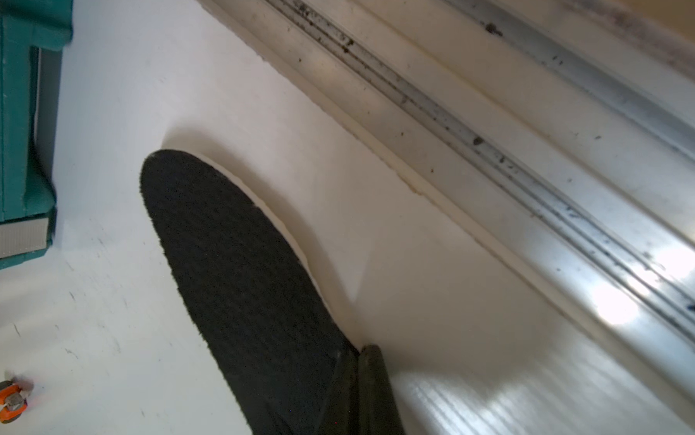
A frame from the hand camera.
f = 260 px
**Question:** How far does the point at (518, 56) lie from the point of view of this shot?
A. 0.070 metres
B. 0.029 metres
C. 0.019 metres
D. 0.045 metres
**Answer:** A. 0.070 metres

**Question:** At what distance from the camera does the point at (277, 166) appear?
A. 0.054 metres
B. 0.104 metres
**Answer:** B. 0.104 metres

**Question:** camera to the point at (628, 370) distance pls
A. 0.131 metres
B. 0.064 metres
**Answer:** B. 0.064 metres

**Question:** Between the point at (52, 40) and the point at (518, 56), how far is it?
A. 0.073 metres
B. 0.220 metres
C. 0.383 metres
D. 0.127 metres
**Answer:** B. 0.220 metres

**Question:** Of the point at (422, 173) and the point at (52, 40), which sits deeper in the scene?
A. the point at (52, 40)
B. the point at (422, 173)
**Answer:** A. the point at (52, 40)

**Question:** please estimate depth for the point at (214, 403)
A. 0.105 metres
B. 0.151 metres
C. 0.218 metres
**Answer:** B. 0.151 metres

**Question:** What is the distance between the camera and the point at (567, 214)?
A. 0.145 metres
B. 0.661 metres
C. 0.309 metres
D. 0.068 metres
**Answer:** D. 0.068 metres

